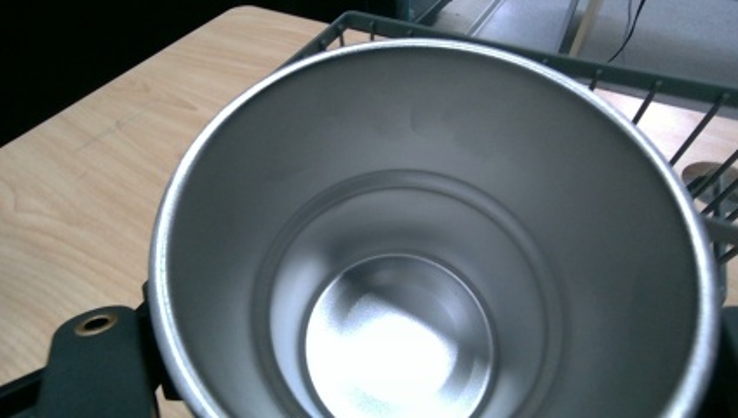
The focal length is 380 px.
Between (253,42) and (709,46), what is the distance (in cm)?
189.7

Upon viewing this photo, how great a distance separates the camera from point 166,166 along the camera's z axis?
31.9 centimetres

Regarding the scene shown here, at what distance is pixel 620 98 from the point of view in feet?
1.09

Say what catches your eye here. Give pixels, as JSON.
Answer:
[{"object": "steel cup", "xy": [434, 253]}]

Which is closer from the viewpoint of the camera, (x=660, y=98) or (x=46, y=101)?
(x=46, y=101)

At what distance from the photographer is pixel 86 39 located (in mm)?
844

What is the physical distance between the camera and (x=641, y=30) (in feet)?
5.29

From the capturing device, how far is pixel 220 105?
367mm

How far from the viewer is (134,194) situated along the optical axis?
0.30m

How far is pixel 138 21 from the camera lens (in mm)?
939

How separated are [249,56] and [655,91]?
1.241 feet

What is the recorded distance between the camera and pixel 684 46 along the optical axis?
151.9 centimetres

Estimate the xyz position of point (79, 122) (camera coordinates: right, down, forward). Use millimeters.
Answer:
(-281, -83, 365)

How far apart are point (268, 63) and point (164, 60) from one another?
0.13 meters

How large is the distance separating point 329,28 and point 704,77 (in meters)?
1.75

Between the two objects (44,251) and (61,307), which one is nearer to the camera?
(61,307)

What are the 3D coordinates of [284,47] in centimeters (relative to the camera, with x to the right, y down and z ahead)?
(-9.5, -18.2, 42.7)

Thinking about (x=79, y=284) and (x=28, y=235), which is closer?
(x=79, y=284)
